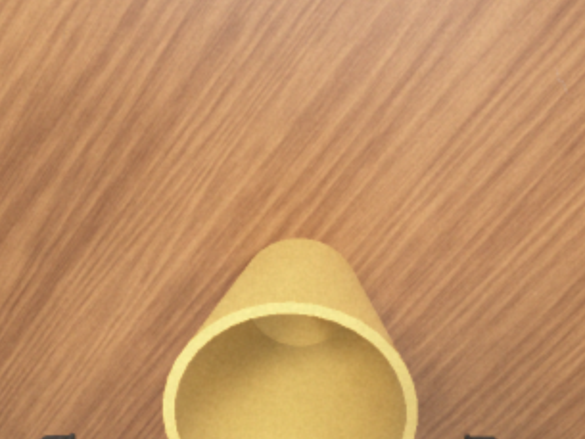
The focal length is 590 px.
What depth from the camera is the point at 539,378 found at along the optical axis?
240mm

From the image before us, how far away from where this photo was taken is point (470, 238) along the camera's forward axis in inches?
8.85

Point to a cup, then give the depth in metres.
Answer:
[292,390], 0.210 metres

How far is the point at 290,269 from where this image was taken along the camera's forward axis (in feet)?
0.584

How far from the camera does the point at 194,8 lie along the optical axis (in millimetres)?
207

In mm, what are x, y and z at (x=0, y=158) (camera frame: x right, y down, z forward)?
(-107, -22, 224)

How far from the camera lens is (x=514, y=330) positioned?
23.5 centimetres

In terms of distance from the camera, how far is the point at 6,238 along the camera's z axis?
233 mm

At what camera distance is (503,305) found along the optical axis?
0.760 ft

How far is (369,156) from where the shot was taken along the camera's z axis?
21.8 cm
